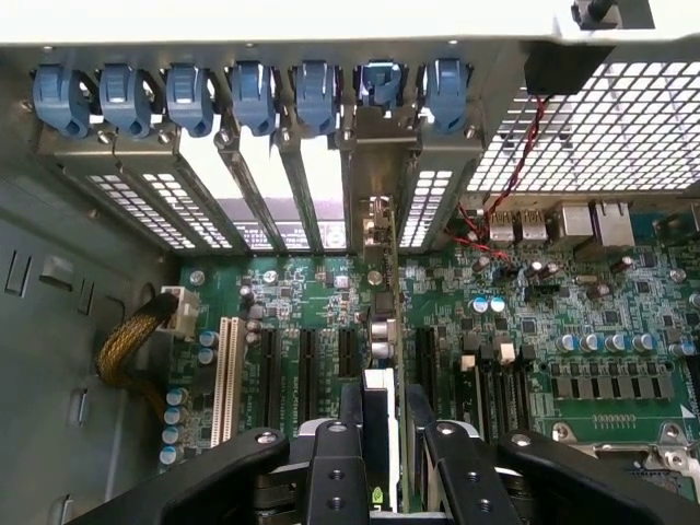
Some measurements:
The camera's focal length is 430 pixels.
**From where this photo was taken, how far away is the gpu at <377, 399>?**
Around 5.3 in

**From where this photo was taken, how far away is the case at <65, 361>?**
Around 6.3 in

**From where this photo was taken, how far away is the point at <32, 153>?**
Around 5.6 in

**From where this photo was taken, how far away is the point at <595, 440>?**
Around 8.4 in

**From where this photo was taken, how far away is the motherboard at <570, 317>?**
Around 9.2 in

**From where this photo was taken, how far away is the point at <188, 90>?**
Around 5.1 in

